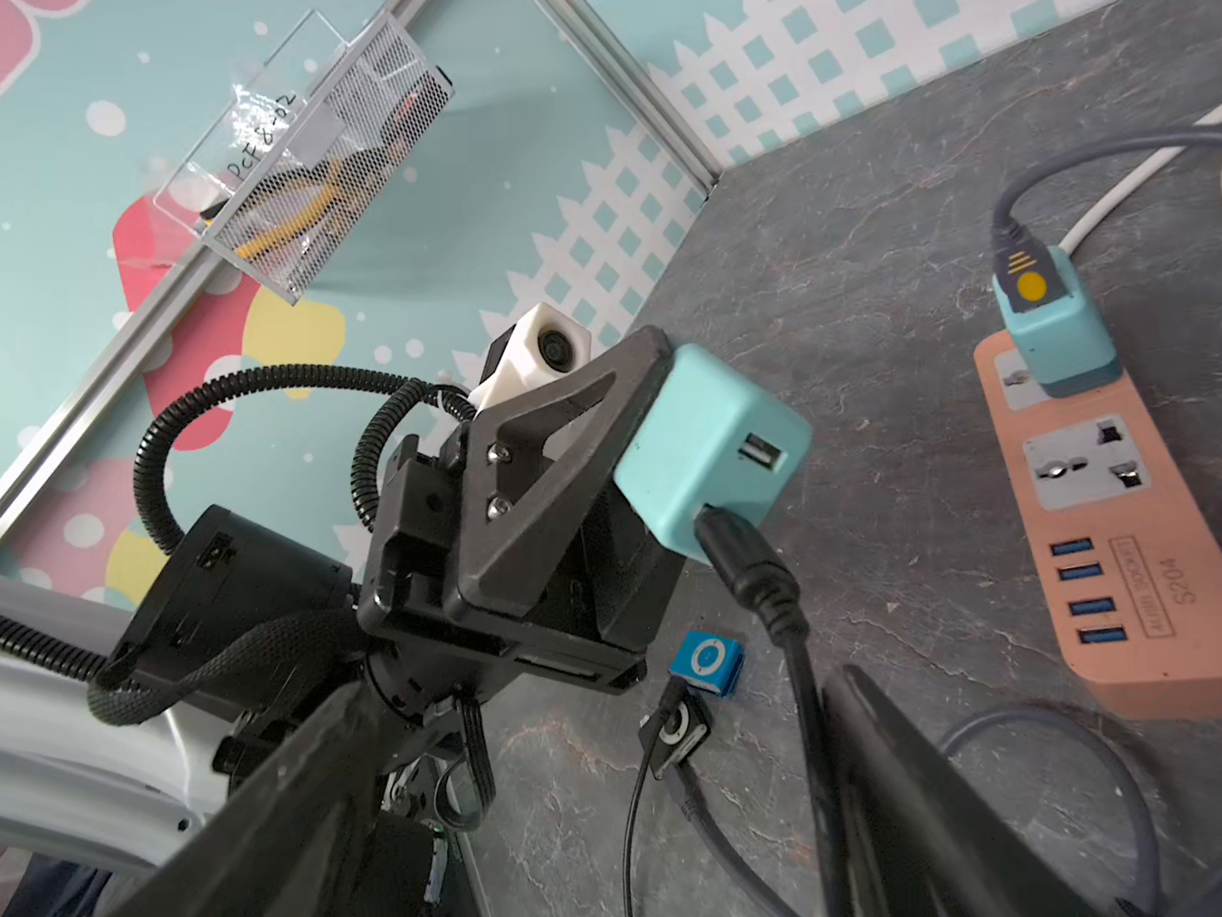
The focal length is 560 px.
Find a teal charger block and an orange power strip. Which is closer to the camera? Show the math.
Teal charger block: pixel (720, 443), depth ≈ 12.2 cm
Orange power strip: pixel (1159, 630), depth ≈ 17.8 cm
Depths: 12.2 < 17.8
Closer: teal charger block
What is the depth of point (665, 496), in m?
0.128
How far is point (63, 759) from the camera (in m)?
0.216
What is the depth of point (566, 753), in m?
0.390
